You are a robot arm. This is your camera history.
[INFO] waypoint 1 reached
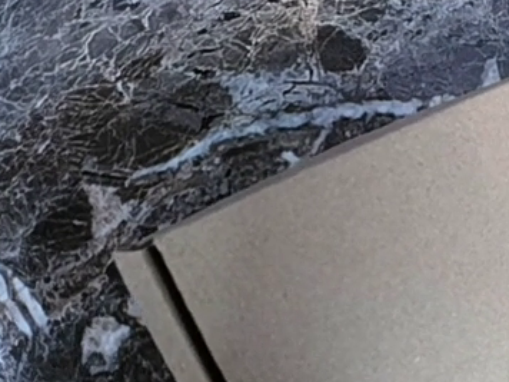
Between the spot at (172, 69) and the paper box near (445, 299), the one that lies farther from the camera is the spot at (172, 69).
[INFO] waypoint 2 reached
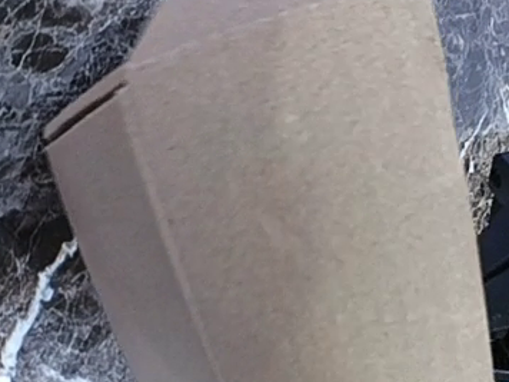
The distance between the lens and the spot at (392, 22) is 79 millimetres.
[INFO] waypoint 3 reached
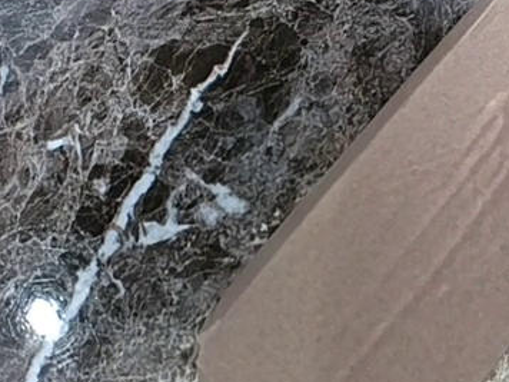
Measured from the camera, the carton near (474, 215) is 83 millimetres away.
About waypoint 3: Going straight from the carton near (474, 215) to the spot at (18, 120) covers 177 millimetres.
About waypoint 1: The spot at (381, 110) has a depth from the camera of 150 millimetres.
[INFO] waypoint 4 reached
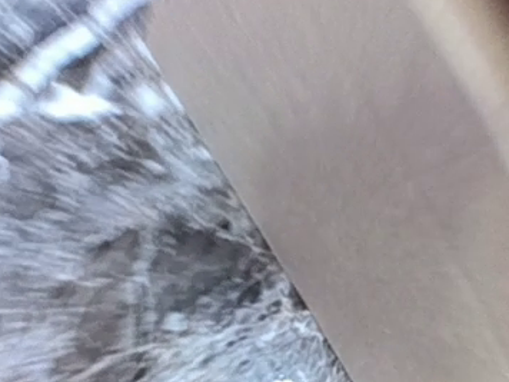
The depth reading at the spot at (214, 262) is 133 millimetres.
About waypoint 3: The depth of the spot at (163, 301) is 187 millimetres.
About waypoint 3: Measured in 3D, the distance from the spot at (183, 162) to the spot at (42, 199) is 60 millimetres.
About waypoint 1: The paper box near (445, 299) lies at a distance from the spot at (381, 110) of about 77 millimetres.
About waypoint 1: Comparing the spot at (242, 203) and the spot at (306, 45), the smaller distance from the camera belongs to the spot at (242, 203).
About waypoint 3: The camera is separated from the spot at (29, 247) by 185 millimetres.
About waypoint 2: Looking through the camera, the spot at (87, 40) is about 166 millimetres away.
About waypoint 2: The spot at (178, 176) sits 68 millimetres from the camera.
